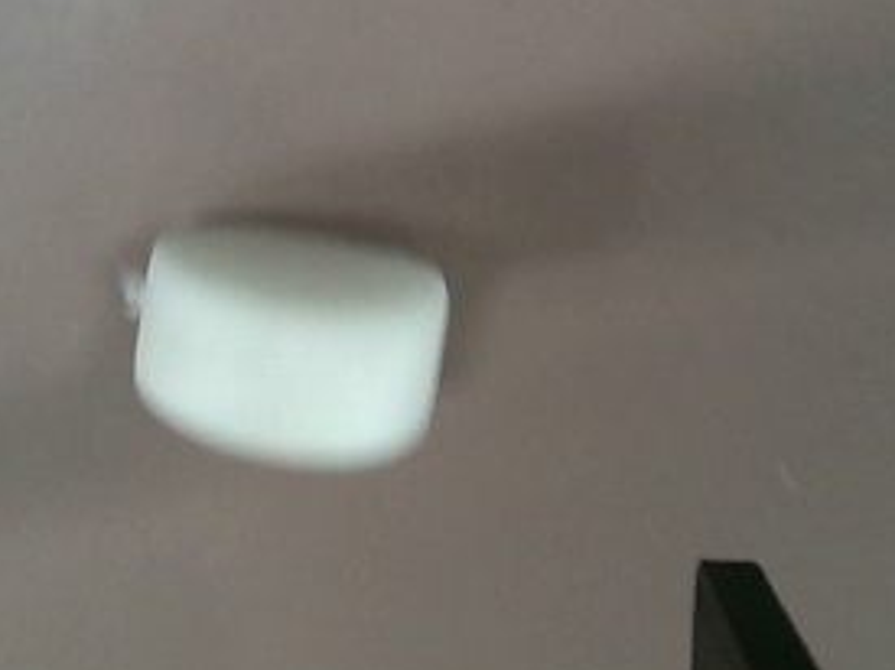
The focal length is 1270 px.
Prompt: How much jaw opening does the bun at column 294, row 339 require (m)? Answer in JSON.
Response: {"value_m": 0.06}

Prompt: depth from camera for the bun at column 294, row 339
(in m) Answer in JSON.
Response: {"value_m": 0.24}

